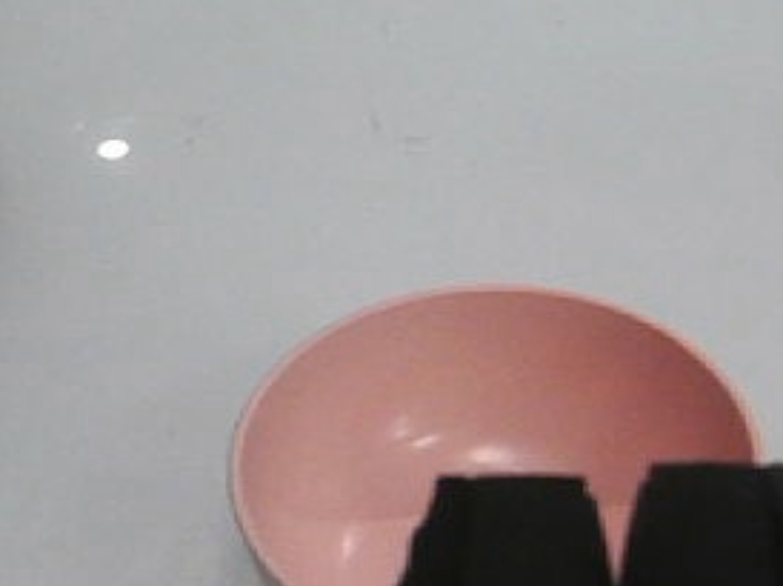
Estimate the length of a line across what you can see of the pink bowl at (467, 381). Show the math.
Actual span ~ 13.4 cm
Opposite edges: (238, 511), (704, 363)
Span in pixels = sqrt((704 - 238)**2 + (511 - 363)**2) = 489 px
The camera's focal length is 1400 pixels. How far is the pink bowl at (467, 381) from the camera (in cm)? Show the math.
Depth = focal length * actual span / span in pixels = 1400 * 13.4 / 489 = 38.4 cm
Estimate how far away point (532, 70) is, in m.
0.66
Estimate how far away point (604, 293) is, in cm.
51.6
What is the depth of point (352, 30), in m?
0.68
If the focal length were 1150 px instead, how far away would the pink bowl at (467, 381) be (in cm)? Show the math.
Depth = focal length * actual span / span in pixels = 1150 * 13.4 / 489 = 31.5 cm
